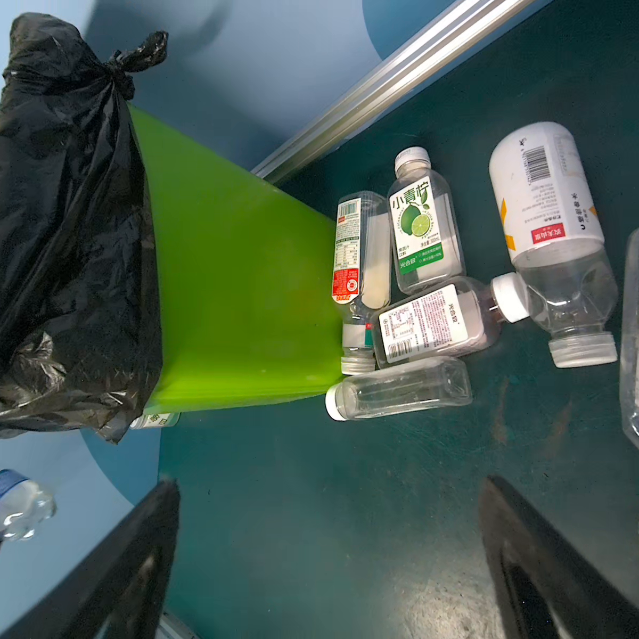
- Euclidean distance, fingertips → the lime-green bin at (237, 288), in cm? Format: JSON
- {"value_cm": 27.2}
